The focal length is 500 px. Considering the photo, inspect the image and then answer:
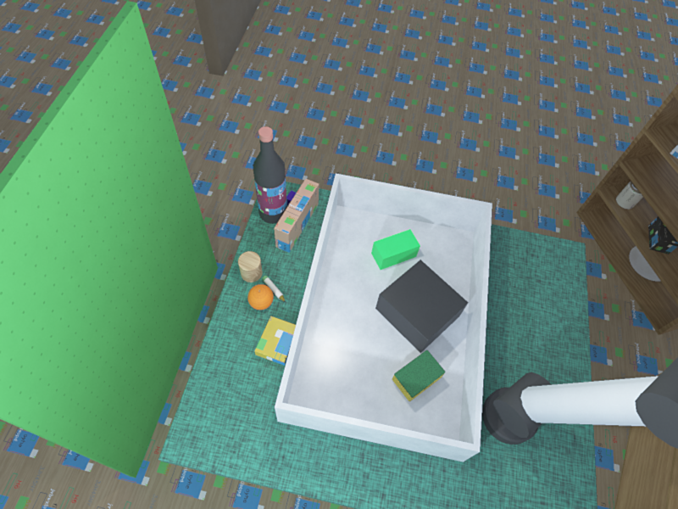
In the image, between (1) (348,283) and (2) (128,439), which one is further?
(2) (128,439)

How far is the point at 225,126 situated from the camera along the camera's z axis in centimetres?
238.5

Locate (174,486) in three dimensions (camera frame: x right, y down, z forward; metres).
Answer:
(-0.520, 0.731, 1.593)

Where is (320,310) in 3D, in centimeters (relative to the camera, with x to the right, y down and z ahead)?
(-4.4, 13.4, 121.8)

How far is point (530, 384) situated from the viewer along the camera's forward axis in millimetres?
1003

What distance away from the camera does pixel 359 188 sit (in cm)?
130.0

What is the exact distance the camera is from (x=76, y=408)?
1.15 metres

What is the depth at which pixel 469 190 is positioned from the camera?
2271 millimetres

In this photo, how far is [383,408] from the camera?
110.6 cm

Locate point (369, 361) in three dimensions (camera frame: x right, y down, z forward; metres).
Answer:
(0.071, 0.246, 1.159)

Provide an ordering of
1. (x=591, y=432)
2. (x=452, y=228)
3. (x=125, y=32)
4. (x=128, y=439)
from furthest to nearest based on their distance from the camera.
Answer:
(x=128, y=439) > (x=452, y=228) > (x=591, y=432) > (x=125, y=32)

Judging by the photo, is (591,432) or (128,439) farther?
(128,439)

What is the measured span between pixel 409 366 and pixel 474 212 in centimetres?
43.9

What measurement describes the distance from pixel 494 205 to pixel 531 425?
1.41 metres

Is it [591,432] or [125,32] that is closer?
[125,32]

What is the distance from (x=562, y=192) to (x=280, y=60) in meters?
1.55

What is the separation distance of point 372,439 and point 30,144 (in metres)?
0.84

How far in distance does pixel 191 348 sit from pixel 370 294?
0.88m

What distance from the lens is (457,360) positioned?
1.17 meters

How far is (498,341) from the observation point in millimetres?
1205

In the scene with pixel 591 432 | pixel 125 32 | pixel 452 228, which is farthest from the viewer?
pixel 452 228

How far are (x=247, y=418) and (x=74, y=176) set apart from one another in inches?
23.51

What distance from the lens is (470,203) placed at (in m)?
1.26
